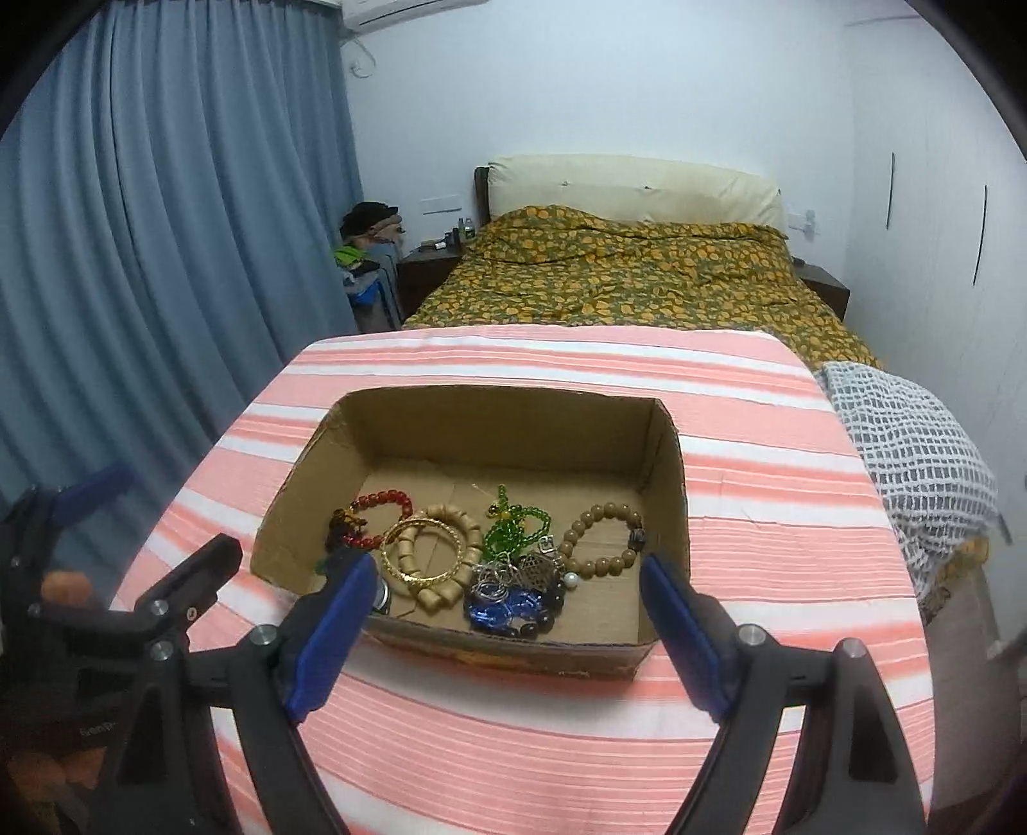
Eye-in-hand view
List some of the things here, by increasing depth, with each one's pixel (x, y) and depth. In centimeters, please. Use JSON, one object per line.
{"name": "brown bead bracelet", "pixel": [614, 566], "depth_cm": 29.0}
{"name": "bed", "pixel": [789, 527], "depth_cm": 29.4}
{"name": "green bead bracelet", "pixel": [508, 536], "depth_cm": 31.8}
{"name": "red bead bracelet", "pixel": [345, 527], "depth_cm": 33.4}
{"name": "cardboard box", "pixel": [563, 454], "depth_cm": 36.1}
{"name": "bed", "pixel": [574, 239], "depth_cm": 171.3}
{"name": "dark wooden nightstand", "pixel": [420, 272], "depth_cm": 216.3}

